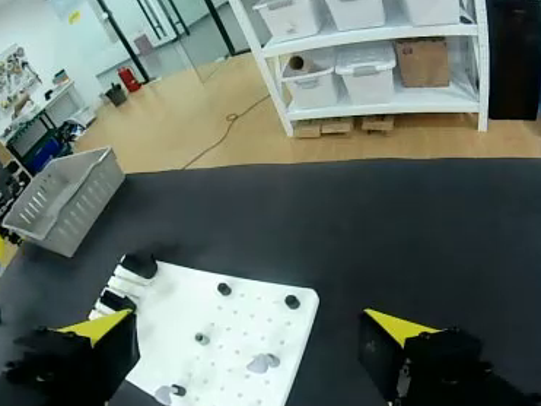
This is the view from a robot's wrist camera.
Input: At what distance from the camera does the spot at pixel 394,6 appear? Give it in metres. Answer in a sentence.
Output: The spot at pixel 394,6 lies at roughly 1.27 m from the camera.
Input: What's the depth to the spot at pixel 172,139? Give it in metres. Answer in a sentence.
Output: The camera is separated from the spot at pixel 172,139 by 2.45 m.
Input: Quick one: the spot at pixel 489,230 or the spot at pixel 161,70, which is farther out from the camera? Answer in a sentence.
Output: In terms of distance to the camera, between the spot at pixel 161,70 and the spot at pixel 489,230 the larger belongs to the spot at pixel 161,70.
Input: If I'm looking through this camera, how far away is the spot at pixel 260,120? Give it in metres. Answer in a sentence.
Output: The distance from the camera to the spot at pixel 260,120 comes out to 2.15 m.
